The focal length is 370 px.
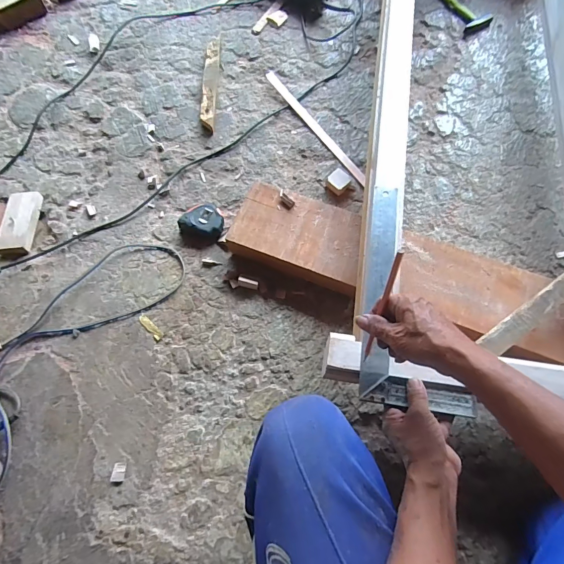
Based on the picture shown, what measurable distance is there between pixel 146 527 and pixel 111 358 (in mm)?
287

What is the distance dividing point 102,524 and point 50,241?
0.556 metres

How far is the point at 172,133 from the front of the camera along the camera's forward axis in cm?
89.8

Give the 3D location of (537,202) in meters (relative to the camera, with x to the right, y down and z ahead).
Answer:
(0.556, -0.173, 0.808)

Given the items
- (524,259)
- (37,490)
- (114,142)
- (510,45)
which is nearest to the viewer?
(37,490)

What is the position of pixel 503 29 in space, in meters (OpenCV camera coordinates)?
(0.593, -0.676, 0.995)

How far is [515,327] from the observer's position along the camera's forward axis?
0.580 meters

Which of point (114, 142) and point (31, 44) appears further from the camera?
point (31, 44)

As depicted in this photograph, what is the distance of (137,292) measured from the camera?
2.432 ft

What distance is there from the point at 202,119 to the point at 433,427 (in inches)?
31.56

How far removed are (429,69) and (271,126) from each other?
446 mm

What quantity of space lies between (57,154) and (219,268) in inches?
19.45

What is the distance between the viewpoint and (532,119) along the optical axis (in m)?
0.883

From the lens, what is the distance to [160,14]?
40.78 inches

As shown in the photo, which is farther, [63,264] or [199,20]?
[199,20]

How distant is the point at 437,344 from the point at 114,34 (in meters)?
1.138

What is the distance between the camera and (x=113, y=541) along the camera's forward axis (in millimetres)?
581

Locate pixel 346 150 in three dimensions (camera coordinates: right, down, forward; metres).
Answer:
(0.151, -0.307, 0.867)

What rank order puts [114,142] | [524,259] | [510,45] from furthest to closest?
[510,45], [114,142], [524,259]

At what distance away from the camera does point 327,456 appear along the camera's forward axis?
0.396 metres

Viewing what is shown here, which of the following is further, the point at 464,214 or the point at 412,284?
the point at 464,214

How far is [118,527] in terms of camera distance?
586 millimetres

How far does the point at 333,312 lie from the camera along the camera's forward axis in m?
0.736
